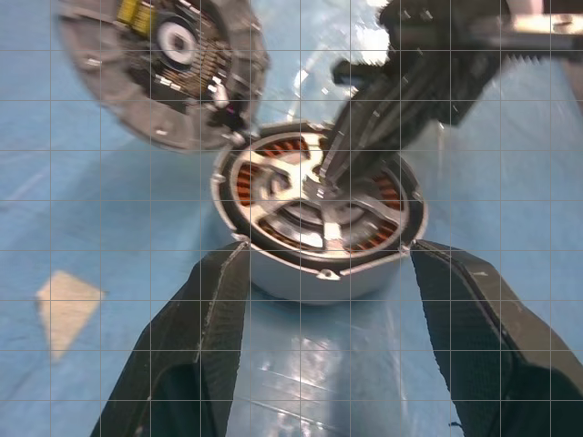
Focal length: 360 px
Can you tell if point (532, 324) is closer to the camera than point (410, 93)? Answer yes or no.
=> yes
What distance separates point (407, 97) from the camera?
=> approximately 135 millimeters
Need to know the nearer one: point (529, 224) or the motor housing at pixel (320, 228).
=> the motor housing at pixel (320, 228)
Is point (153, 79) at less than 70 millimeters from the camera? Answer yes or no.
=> no
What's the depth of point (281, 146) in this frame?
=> approximately 167 millimeters
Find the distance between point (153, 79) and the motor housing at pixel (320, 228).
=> approximately 89 millimeters
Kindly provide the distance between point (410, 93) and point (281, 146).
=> approximately 61 millimeters
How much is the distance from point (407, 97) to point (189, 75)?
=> approximately 90 millimeters
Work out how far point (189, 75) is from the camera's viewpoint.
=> approximately 150 millimeters
